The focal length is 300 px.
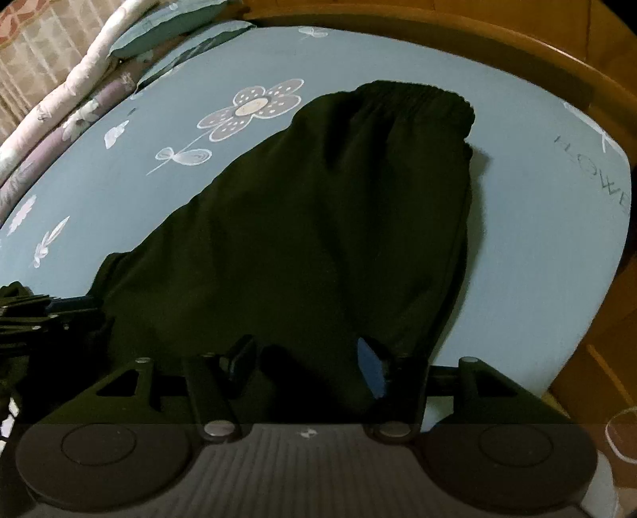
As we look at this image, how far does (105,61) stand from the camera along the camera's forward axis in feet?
1.885

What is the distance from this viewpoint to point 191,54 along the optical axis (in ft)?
2.254

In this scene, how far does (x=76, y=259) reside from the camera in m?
0.299

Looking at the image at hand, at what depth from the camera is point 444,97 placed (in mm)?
166

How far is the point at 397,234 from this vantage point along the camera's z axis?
158 millimetres

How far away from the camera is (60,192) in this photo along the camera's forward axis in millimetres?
452

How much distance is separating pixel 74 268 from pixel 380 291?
0.363m

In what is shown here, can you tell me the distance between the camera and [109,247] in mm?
285

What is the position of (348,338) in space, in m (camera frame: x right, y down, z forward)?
(0.020, 0.033, 0.150)

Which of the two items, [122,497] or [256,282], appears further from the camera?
[256,282]

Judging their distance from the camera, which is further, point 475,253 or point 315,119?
point 315,119

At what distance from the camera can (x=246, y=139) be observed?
1.028 feet

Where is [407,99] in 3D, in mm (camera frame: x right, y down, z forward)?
(73, -130, 183)

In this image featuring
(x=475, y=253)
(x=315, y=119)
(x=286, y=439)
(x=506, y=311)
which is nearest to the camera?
(x=286, y=439)

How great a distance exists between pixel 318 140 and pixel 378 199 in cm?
6.5

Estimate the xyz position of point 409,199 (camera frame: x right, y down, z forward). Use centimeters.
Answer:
(5.8, -4.4, 16.1)

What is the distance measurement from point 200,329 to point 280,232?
83 mm

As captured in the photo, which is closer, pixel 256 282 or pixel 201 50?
pixel 256 282

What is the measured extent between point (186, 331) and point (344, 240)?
0.120 m

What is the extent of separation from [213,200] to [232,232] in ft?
0.131

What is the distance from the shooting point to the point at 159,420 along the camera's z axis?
55mm

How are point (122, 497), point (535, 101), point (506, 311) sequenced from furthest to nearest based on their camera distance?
point (535, 101) > point (506, 311) > point (122, 497)

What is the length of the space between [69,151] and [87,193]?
1.623 feet
